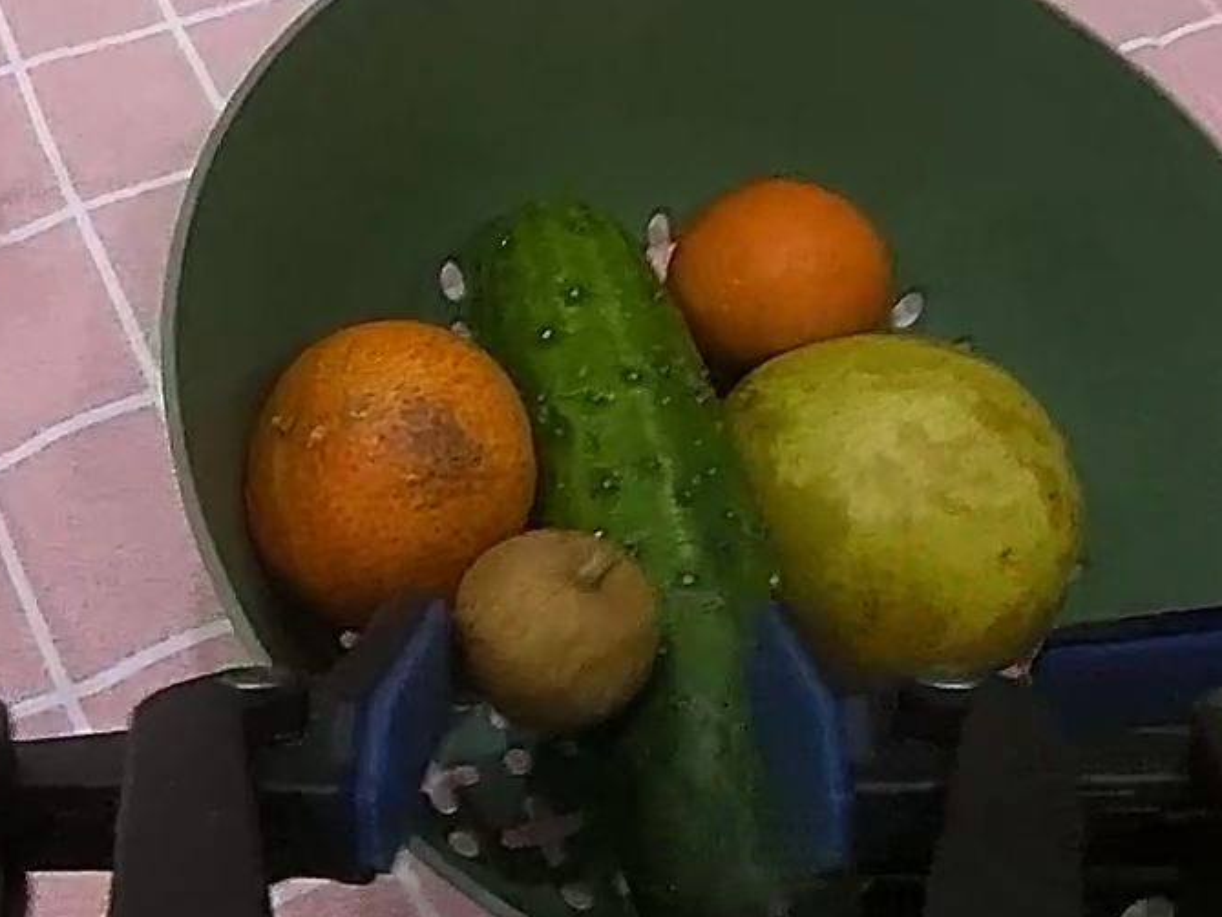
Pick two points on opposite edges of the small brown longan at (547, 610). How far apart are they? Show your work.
Actual size ≈ 2.4 cm
Edge pixels: (503, 541), (615, 717)
Size in the image = √((615 − 503)² + (717 − 541)²) = 209 px
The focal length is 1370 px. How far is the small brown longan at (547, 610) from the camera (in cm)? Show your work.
Distance from the camera = focal length × actual size ÷ size in the image = 1370 × 2.4 ÷ 209 = 15.7 cm
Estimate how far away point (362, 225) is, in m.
0.23
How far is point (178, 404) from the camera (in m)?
0.16
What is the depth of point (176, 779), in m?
0.09
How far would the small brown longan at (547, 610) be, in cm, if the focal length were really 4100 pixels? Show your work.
Distance from the camera = focal length × actual size ÷ size in the image = 4100 × 2.4 ÷ 209 = 47.1 cm
